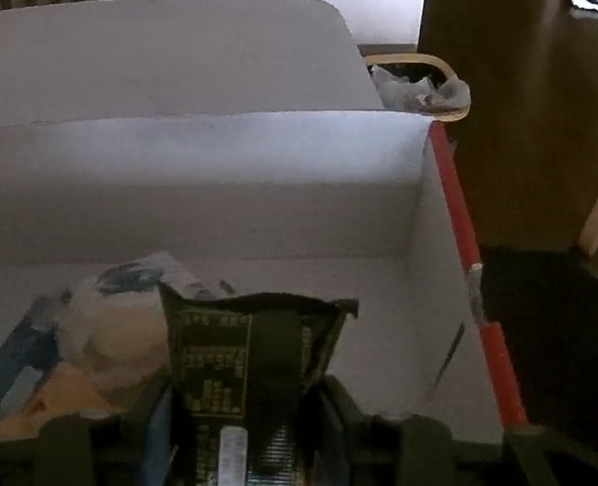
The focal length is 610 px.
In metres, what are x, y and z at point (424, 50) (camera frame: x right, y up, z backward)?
(0.408, 0.613, -1.885)

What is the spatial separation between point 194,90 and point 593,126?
1.562m

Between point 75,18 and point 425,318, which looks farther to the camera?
point 75,18

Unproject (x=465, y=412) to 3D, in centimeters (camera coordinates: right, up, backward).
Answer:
(7.0, -7.0, -24.2)

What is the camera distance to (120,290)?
11.33 inches

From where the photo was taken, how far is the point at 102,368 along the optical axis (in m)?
0.275

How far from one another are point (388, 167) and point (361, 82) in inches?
7.95

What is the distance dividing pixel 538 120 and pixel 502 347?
1.647 meters

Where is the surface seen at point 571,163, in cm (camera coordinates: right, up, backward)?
(75.2, 21.7, -157.3)

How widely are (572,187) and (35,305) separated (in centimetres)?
148.8

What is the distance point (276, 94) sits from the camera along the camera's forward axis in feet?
1.575

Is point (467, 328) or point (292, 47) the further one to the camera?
point (292, 47)

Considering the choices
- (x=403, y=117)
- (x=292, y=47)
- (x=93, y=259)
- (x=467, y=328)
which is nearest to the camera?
(x=467, y=328)

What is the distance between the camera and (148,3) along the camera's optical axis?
58.1 centimetres

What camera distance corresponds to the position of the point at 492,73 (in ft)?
6.000

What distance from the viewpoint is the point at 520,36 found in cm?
199.2

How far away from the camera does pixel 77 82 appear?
0.489m

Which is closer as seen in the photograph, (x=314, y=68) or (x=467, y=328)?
(x=467, y=328)

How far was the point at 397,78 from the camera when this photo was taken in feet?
4.242

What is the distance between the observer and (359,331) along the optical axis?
1.105 ft

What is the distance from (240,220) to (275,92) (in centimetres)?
17.8

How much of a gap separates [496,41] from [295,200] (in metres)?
1.878

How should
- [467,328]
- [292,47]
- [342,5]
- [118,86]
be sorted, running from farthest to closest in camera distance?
[342,5], [292,47], [118,86], [467,328]
